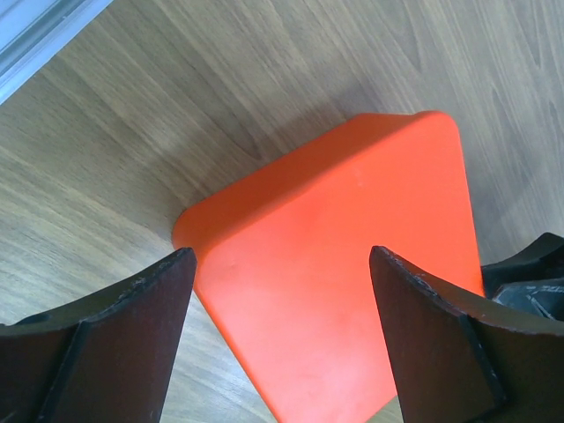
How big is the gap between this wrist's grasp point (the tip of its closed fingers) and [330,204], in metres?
0.048

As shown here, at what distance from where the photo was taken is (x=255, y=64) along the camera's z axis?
209 millimetres

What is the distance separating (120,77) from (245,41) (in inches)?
2.91

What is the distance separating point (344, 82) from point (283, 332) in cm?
17.3

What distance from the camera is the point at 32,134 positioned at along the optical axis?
0.165 metres

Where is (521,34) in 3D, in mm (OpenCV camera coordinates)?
(227, -172, 327)

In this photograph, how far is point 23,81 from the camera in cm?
15.8

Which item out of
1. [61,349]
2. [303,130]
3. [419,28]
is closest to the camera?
[61,349]

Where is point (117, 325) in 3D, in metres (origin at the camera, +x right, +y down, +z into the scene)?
(-0.041, 0.027, 0.084)

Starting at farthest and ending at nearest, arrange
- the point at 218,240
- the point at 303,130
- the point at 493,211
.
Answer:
the point at 493,211
the point at 303,130
the point at 218,240

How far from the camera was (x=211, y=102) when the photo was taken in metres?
0.202

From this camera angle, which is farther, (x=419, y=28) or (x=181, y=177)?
(x=419, y=28)

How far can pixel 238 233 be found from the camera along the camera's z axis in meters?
0.163

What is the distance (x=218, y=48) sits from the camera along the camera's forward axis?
19.6 cm

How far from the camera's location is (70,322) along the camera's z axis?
71 mm

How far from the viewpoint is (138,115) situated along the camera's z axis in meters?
0.185

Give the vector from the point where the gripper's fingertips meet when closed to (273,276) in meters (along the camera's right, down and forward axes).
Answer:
(-0.004, 0.014, 0.028)

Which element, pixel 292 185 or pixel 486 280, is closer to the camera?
pixel 292 185

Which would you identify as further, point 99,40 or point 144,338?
point 99,40

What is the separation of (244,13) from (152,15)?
0.052 meters

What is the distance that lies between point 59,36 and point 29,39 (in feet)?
0.039

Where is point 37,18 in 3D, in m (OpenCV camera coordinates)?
(-0.112, -0.089, 0.155)

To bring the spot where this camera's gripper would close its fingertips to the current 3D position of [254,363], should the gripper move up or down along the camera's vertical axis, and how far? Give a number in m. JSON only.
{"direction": "down", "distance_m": 0.063}

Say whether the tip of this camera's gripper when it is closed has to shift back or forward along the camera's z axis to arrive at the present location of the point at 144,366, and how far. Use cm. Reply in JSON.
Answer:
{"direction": "back", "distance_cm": 5.0}

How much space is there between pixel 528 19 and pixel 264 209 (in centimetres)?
34.2

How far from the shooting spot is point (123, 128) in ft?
0.601

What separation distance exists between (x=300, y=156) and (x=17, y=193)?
0.154m
